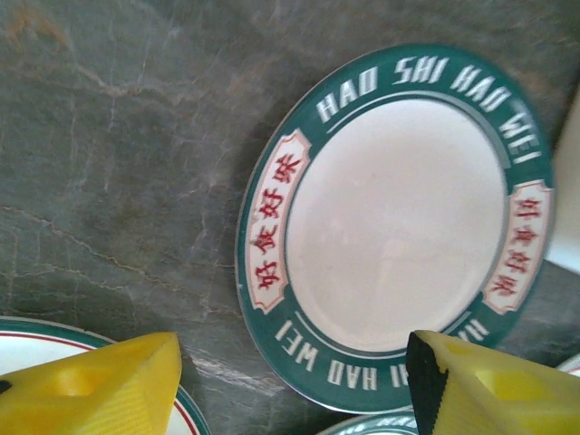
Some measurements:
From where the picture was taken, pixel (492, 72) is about 0.17 metres away.
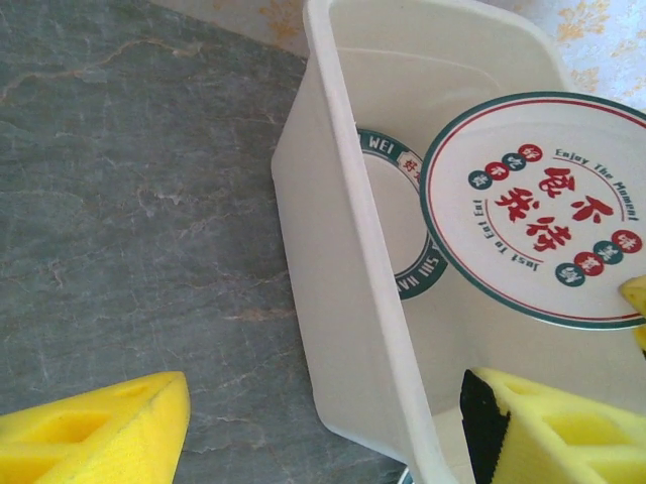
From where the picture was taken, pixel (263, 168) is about 0.40 metres away.
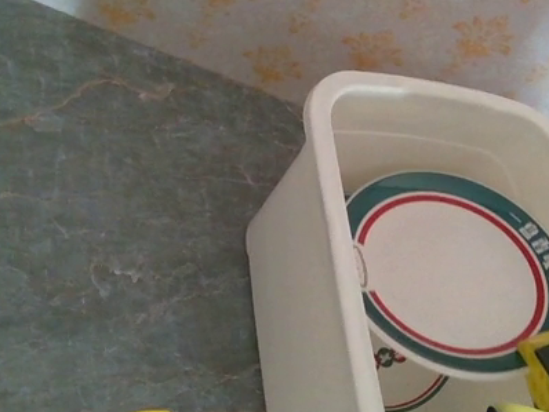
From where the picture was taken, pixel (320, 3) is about 0.45 metres away.
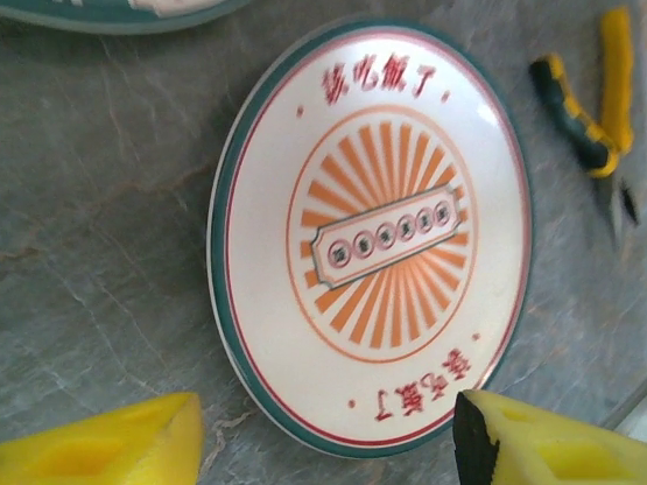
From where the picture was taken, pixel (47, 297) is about 0.13 metres away.
